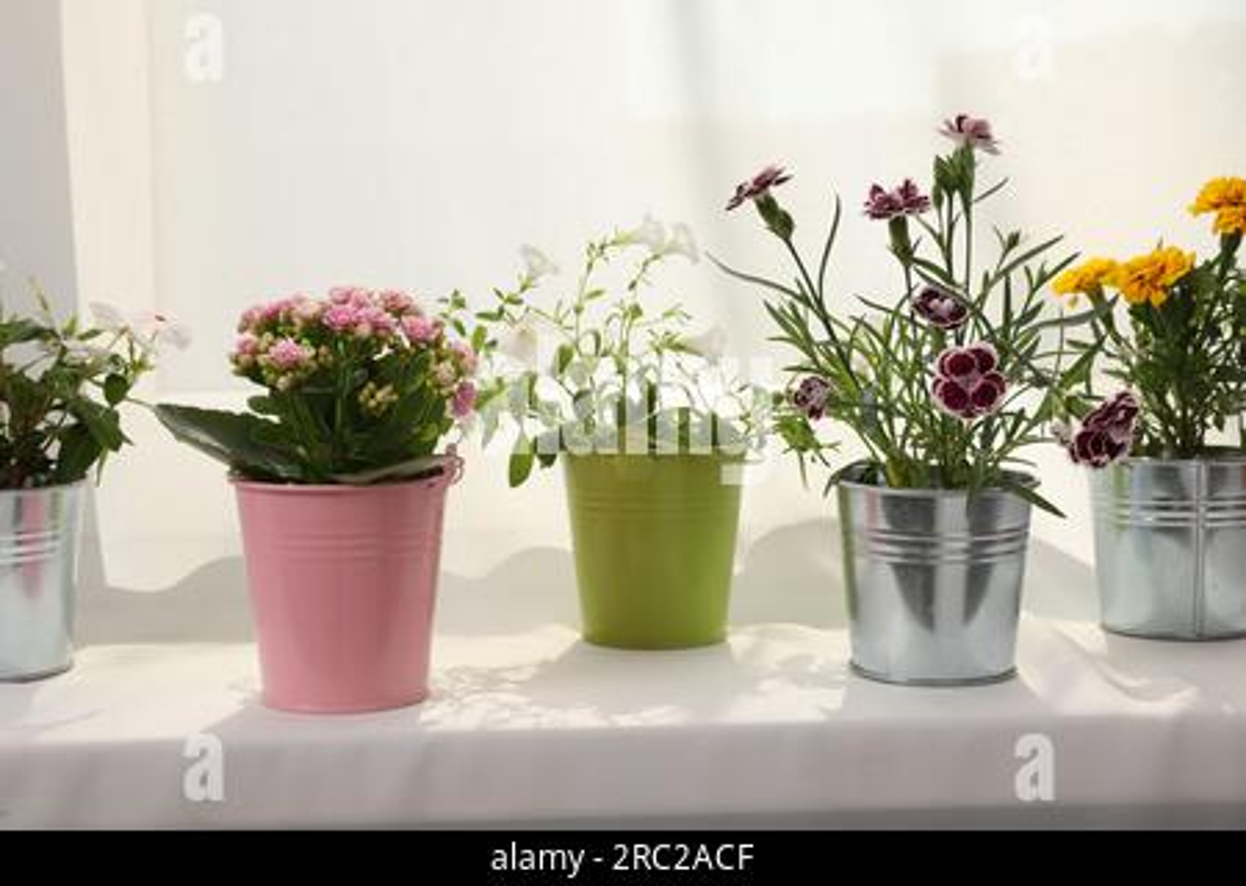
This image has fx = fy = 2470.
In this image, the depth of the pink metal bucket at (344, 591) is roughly 4.4 feet.
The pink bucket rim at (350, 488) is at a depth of 4.3 feet.
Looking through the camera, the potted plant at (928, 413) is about 4.6 feet away.
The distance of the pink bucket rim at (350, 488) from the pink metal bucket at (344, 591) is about 0.2 feet.
